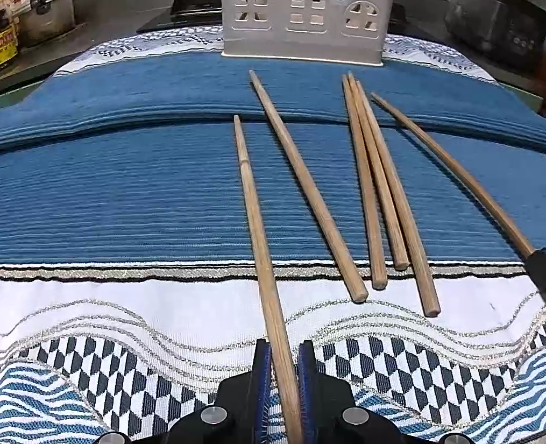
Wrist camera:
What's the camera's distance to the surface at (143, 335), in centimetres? 12.7 cm
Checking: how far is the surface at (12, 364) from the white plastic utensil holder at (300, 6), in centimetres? 38.9 cm
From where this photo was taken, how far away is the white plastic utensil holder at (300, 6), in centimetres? 30.7 cm
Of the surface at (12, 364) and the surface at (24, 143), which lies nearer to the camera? the surface at (12, 364)
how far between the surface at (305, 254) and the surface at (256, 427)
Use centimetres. 9.7 cm
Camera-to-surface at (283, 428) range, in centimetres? 10.2 cm
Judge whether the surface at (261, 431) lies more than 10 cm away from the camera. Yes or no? no
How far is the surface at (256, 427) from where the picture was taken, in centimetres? 7.2 cm
